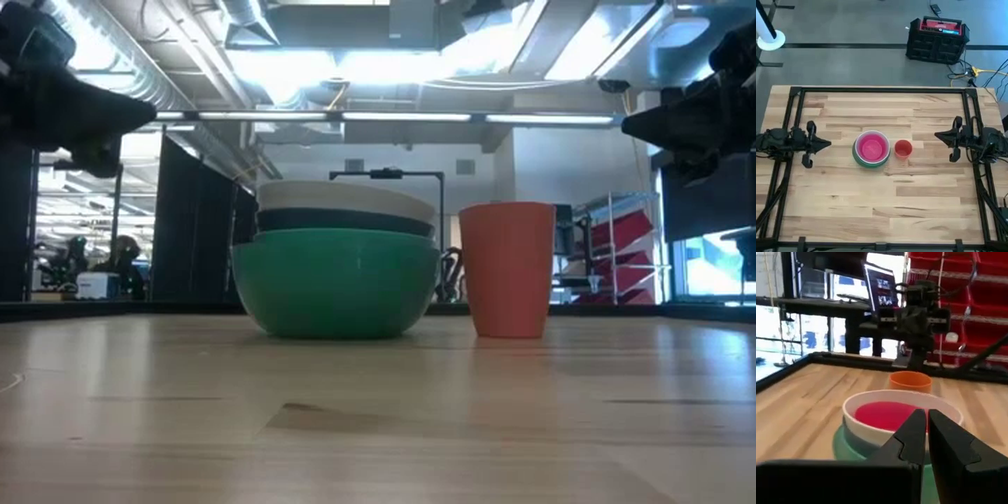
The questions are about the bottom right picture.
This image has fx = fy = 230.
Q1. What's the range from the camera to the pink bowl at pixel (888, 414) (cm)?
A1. 32.1 cm

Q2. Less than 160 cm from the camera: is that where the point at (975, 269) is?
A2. no

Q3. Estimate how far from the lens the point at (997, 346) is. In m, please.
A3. 0.706 m

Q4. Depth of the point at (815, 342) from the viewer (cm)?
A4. 352.8 cm

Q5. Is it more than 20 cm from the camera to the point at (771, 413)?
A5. yes

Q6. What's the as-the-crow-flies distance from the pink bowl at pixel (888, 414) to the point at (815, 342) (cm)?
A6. 341.0 cm

